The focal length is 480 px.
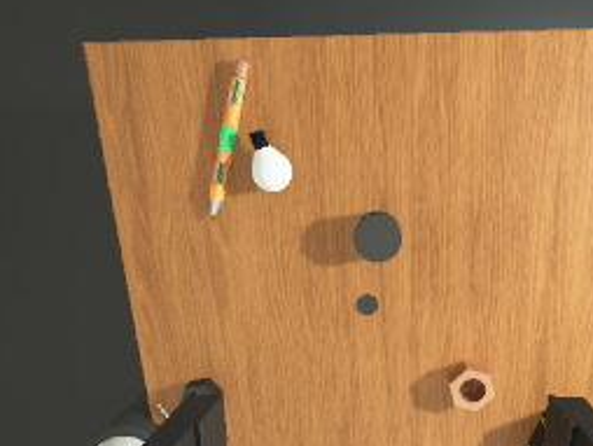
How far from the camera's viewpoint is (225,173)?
0.431 meters

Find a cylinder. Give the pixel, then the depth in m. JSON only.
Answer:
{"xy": [377, 237], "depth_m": 0.398}

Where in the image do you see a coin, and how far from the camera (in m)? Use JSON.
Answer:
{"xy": [367, 304], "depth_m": 0.429}

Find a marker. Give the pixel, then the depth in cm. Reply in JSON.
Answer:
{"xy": [227, 134], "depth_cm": 42.5}

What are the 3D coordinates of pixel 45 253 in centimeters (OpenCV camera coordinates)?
(-64.6, 9.8, 142.3)

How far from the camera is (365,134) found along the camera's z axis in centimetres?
41.4

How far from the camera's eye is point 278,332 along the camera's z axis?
45.1 cm

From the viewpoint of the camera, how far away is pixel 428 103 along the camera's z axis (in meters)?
0.402

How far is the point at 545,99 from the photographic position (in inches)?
15.07

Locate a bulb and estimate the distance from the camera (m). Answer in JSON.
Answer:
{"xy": [269, 164], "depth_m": 0.402}

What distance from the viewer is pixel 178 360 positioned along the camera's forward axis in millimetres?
473

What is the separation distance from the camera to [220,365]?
18.34 inches

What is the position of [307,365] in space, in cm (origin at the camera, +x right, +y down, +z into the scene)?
(1.1, 13.7, 45.0)

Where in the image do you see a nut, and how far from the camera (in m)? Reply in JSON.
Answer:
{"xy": [475, 395], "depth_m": 0.413}

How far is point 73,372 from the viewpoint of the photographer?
1461 mm
